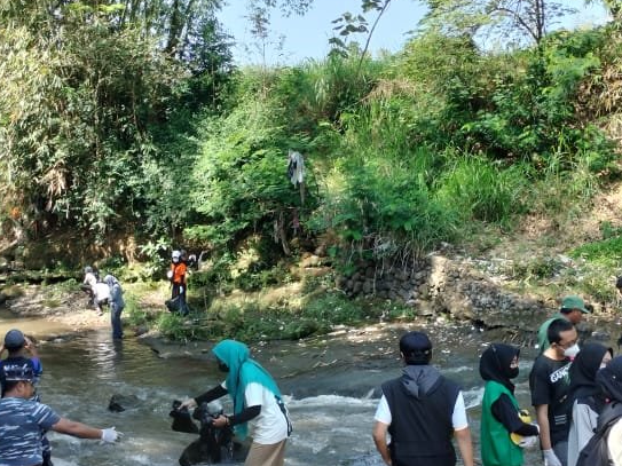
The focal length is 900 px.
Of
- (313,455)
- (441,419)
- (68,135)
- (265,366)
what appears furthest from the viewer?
(68,135)

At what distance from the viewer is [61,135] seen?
1892 centimetres

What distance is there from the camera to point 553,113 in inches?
698

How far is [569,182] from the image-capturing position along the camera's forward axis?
1687 centimetres

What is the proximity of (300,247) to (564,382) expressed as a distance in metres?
12.1

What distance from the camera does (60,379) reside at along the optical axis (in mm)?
13236

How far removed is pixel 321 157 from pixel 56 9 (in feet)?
20.3

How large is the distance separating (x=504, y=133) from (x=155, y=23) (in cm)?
784

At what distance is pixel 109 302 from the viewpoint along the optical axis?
1750 centimetres

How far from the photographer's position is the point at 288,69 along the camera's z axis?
71.4 ft

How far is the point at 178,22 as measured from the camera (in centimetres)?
2004

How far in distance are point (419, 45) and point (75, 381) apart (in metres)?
10.6

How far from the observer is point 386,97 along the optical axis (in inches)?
789

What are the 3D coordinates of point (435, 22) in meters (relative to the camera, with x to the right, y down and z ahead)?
(2.72, -4.57, 19.32)

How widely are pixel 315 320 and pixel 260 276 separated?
8.12 feet

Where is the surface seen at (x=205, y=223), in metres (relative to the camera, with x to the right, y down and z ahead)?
(-2.13, -0.19, 18.55)

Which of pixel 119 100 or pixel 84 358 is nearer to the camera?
pixel 84 358

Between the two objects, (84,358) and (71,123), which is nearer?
(84,358)

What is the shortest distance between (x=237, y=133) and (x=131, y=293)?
12.9 ft

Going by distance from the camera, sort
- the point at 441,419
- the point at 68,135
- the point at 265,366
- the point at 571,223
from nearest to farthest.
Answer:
the point at 441,419 → the point at 265,366 → the point at 571,223 → the point at 68,135

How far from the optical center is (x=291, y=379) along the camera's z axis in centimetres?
1222

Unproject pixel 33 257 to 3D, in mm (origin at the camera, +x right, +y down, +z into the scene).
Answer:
(-6256, 548, 20827)

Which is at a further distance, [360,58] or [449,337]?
[360,58]
